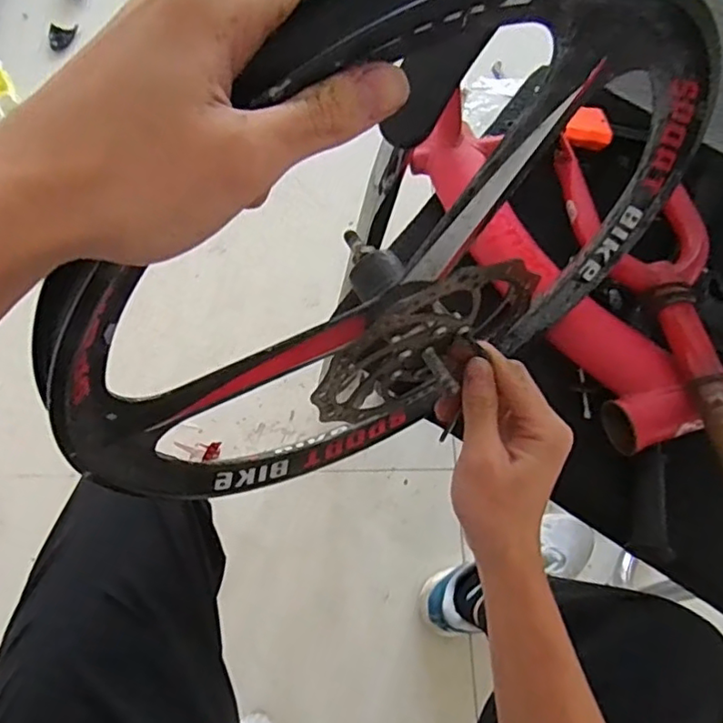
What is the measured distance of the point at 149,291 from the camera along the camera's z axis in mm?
1049

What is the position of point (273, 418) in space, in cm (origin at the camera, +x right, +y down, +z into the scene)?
(-14.8, 9.5, 99.6)

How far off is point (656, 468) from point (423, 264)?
31.6 centimetres

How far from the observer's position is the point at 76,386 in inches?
10.63

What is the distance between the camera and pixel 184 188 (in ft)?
0.56

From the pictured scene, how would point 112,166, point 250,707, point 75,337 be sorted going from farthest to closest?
point 250,707 > point 75,337 > point 112,166

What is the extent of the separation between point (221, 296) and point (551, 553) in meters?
0.70

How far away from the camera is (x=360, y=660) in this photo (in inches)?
35.20

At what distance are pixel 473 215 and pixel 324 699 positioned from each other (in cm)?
78.7

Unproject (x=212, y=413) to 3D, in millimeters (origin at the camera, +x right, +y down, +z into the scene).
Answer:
(-249, 86, 992)

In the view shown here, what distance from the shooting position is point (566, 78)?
276mm

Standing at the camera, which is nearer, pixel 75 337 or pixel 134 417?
pixel 75 337

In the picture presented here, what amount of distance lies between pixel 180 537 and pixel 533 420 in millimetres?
299

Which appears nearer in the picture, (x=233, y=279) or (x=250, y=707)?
(x=250, y=707)

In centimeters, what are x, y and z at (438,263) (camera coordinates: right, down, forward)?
(4.4, -5.6, 34.5)

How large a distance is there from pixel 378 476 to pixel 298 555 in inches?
7.01

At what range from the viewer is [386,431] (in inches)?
21.91

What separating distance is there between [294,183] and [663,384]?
30.84 inches

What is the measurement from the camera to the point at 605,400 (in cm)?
54.0

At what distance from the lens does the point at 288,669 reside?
0.86 metres

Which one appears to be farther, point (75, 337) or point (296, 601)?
point (296, 601)

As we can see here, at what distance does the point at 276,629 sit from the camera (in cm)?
87.7

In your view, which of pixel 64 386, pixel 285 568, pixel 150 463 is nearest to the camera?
pixel 64 386
